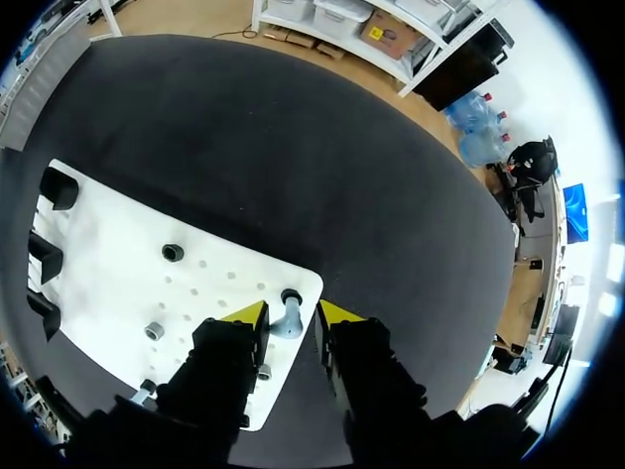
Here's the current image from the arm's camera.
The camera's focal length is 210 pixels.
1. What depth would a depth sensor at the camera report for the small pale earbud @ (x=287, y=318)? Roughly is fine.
Its depth is about 10 cm.
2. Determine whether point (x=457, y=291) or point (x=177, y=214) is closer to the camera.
I'd say point (x=177, y=214).
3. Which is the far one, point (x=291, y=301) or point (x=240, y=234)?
Point (x=240, y=234) is further away.
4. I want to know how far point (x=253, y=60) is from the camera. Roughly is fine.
Its depth is about 14 cm.
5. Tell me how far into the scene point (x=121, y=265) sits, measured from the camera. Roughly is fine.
I'd estimate 10 cm.
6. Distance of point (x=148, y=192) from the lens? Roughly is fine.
11 cm.
